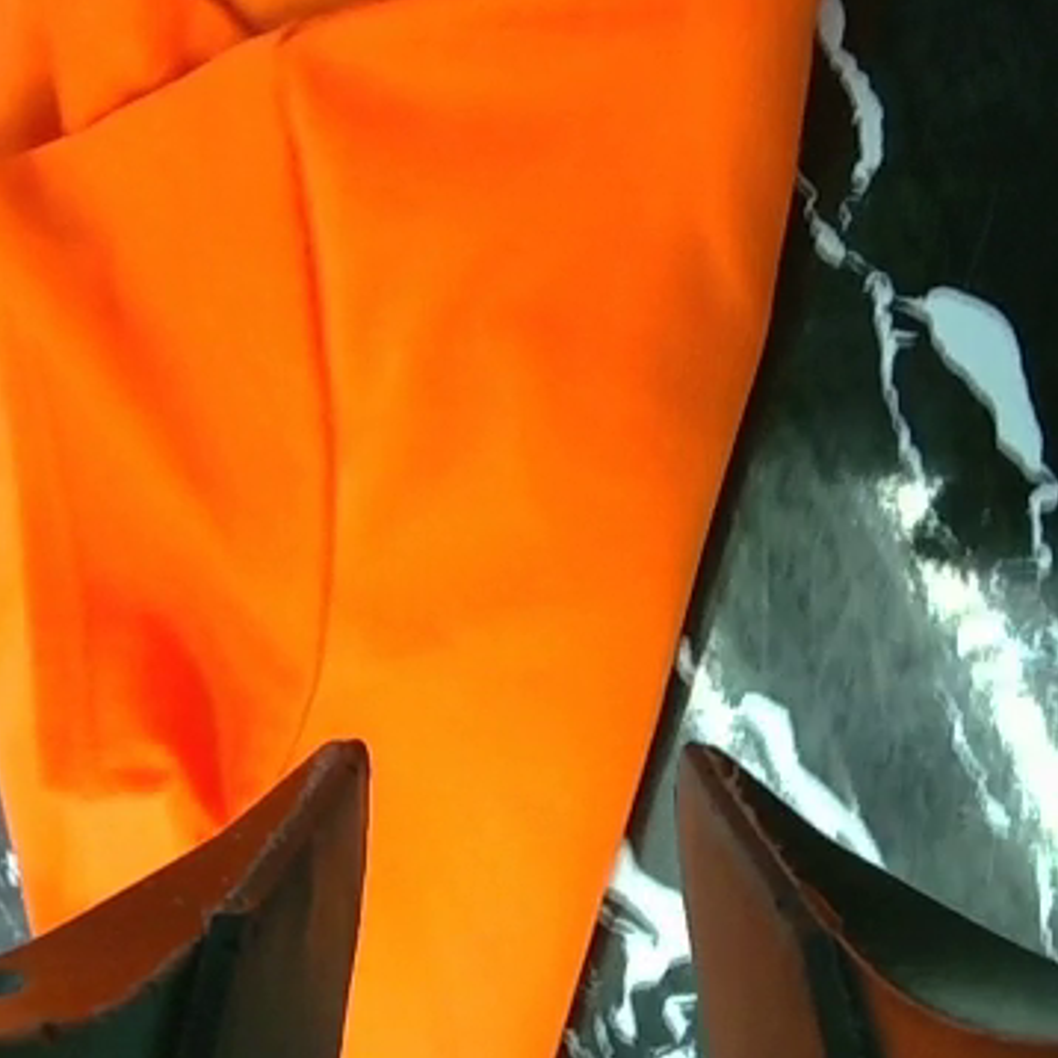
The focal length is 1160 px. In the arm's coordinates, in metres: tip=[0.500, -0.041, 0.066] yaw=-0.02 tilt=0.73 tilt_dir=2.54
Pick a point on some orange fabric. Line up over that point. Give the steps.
Orange fabric: at (326, 240)
Spot straight below the gripper: (724, 604)
Gap right in the picture ≈ -0.064 m
Gap up in the picture ≈ 0.054 m
Picture right, in the arm's axes = (cos(yaw), sin(yaw)) = (cos(-0.02), sin(-0.02)) = (1.000, -0.020)
Picture up, in the arm's axes = (-sin(yaw), cos(yaw)) = (0.020, 1.000)
Move = gap right * picture right + gap up * picture up = -0.064 * (1.000, -0.020) + 0.054 * (0.020, 1.000) = (-0.063, 0.055) m
New position = tip + move = (0.500, -0.041) + (-0.063, 0.055) = (0.437, 0.014) m
Distance to move = sqrt((-0.063)^2 + 0.055^2) = 0.084 m
Lined up before the move (within 0.02 m)? 0.084 >= 0.02, so no
